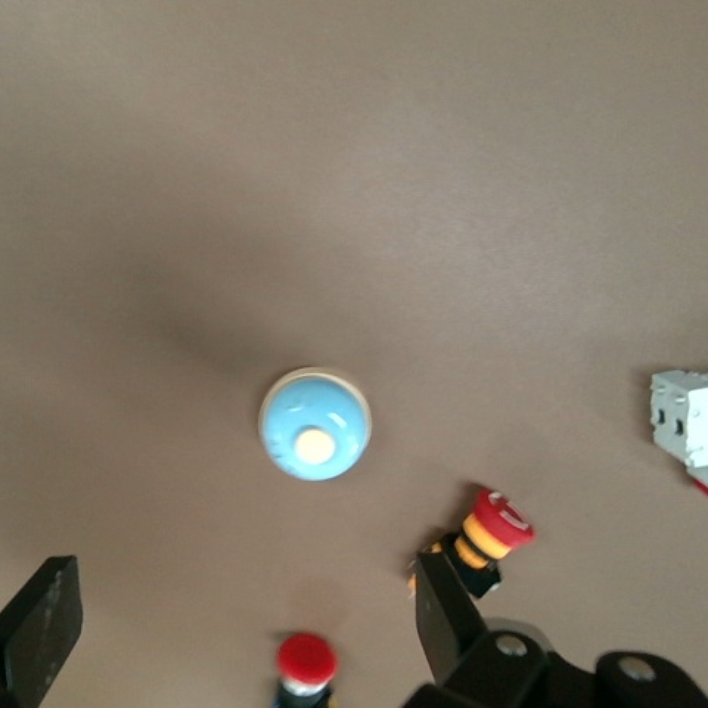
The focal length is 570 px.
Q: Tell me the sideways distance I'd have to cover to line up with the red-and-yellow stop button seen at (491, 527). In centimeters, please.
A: 13 to the right
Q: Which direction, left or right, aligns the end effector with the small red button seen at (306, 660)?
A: right
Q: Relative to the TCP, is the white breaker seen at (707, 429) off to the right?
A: yes
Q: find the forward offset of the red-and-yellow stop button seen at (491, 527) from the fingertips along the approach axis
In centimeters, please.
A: 15
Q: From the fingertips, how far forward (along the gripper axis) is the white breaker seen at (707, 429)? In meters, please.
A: 0.13
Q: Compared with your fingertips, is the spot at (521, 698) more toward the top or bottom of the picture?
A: bottom
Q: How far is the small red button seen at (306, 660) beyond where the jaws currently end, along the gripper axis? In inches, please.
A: 7
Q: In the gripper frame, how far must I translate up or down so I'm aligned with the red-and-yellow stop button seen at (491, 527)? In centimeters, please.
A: 5 down
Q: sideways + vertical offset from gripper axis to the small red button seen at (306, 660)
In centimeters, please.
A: 3 to the right / 15 down
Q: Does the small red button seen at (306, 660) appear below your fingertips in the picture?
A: yes
